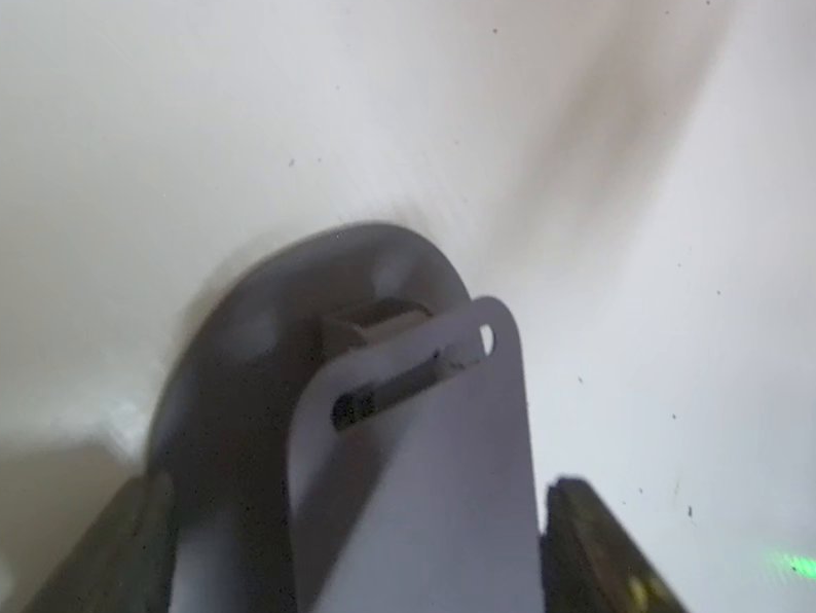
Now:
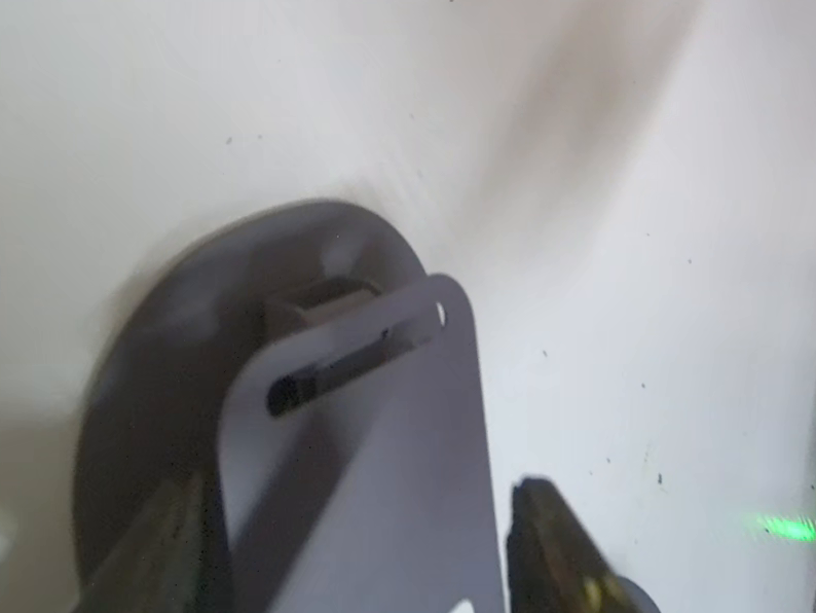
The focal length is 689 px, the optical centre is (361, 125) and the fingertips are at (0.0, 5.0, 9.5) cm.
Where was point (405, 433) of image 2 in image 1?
[451, 450]
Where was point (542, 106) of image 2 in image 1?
[575, 134]
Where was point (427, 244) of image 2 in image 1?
[469, 268]
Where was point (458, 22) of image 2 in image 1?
[498, 51]
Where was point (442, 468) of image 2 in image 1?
[488, 487]
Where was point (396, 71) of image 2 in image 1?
[442, 98]
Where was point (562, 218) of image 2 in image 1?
[595, 246]
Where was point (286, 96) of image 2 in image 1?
[342, 121]
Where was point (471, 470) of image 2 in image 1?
[516, 489]
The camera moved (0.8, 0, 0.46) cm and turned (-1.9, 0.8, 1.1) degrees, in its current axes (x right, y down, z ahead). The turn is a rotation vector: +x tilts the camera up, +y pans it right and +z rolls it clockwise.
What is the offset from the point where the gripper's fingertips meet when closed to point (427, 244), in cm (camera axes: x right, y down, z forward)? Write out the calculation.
In image 1: (469, 268)
Lens distortion: small
Corrected for the turn = (469, 268) rotated by (1.9, -0.8, -1.1) degrees = (461, 242)
Disparity in x = 461 - 427 = 34 px
Pixels from centre = 461 - 361 = 100 px
Depth = (focal length * move right - pixels from centre * move ahead) / disparity = (689 * 0.8 - 100 * 0.46) / 34 = (551.2 - 46) / 34 = 505.2 / 34 = 14.9 cm
Right of the camera ≈ 1.4 cm
Down from the camera ≈ 2.4 cm
Offset = (right, down, depth) - fingertips = (1.4, 2.4, 14.9) - (0.0, 5.0, 9.5) = (1.4, -2.6, 5.4) cm
Between the fingers? no
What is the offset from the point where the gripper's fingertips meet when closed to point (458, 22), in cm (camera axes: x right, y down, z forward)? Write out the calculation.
In image 1: (498, 51)
Lens distortion: small
Corrected for the turn = (498, 51) rotated by (1.9, -0.8, -1.1) degrees = (487, 25)
Disparity in x = 487 - 458 = 29 px
Pixels from centre = 487 - 361 = 126 px
Depth = (focal length * move right - pixels from centre * move ahead) / disparity = (689 * 0.8 - 126 * 0.46) / 29 = (551.2 - 57.96) / 29 = 493.24 / 29 = 17.0 cm
Right of the camera = (x - centre x) * depth / focal length = (458 - 361) * 17.0 / 689 = 2.4 cm
Down from the camera = (y - centre y) * depth / focal length = (22 - 125) * 17.0 / 689 = -2.5 cm
Offset = (right, down, depth) - fingertips = (2.4, -2.5, 17.0) - (0.0, 5.0, 9.5) = (2.4, -7.5, 7.5) cm
Between the fingers? no
